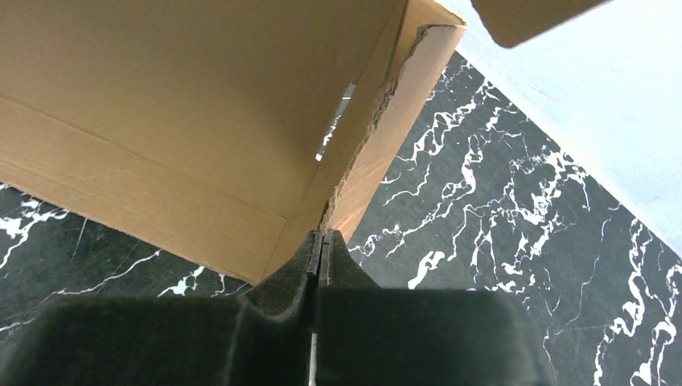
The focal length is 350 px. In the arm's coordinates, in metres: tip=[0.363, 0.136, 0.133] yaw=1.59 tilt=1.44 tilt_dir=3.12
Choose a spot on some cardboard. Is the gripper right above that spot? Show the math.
Cardboard: pixel (169, 98)
Going straight down, the gripper lands at: (273, 306)
Offset right in the image ≈ -0.084 m
Offset up in the image ≈ 0.094 m
Image right, in the arm's axes = (cos(yaw), sin(yaw)) = (cos(1.59), sin(1.59)) = (-0.019, 1.000)
Image up, in the arm's axes = (-sin(yaw), cos(yaw)) = (-1.000, -0.019)
Move = offset right · image right + offset up · image up = -0.084 · (-0.019, 1.000) + 0.094 · (-1.000, -0.019) = (-0.092, -0.086) m
Goal = tip + move = (0.363, 0.136) + (-0.092, -0.086) = (0.271, 0.050) m
Length of the move = √((-0.092)² + (-0.086)²) = 0.126 m
Lined up (within 0.02 m)? 0.126 ≥ 0.02, so no
